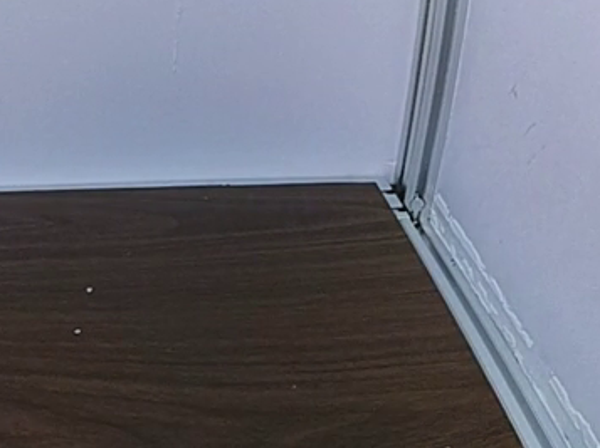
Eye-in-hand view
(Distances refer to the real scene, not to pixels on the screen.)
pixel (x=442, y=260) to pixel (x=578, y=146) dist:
0.135 m
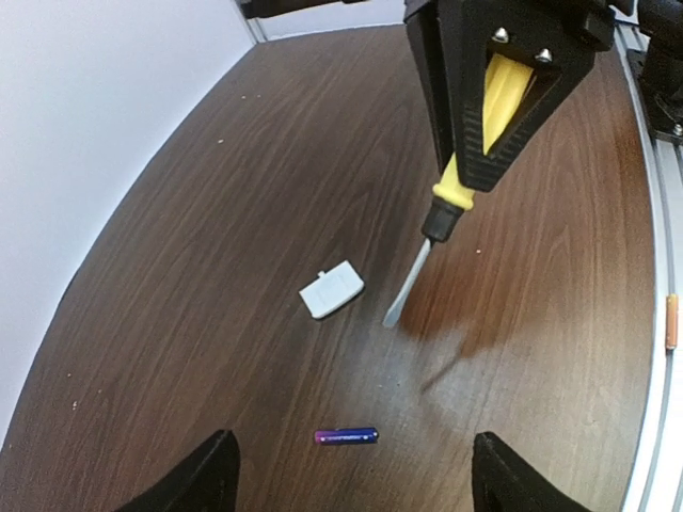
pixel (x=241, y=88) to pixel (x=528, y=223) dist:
0.531 m
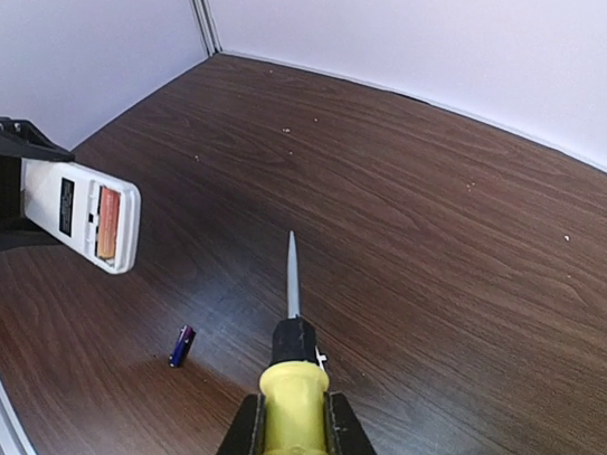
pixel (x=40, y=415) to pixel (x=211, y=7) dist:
0.848 m
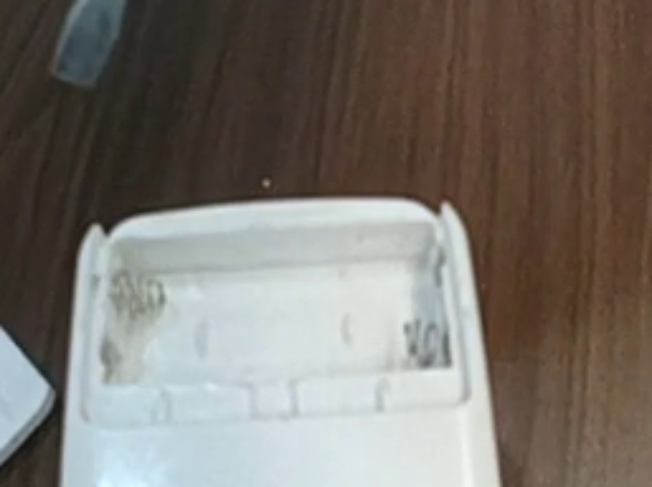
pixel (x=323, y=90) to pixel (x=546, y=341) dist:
0.097 m
